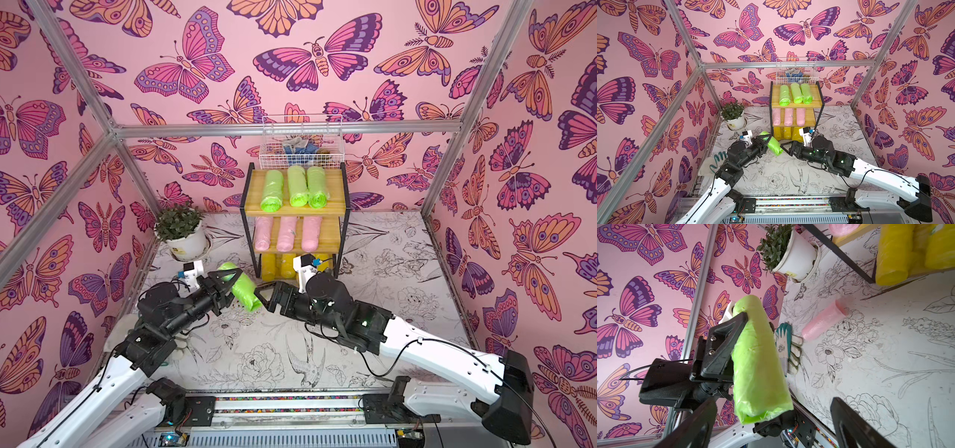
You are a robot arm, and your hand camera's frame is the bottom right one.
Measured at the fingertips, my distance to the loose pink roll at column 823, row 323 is 32 centimetres.
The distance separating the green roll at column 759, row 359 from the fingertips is 4 centimetres.
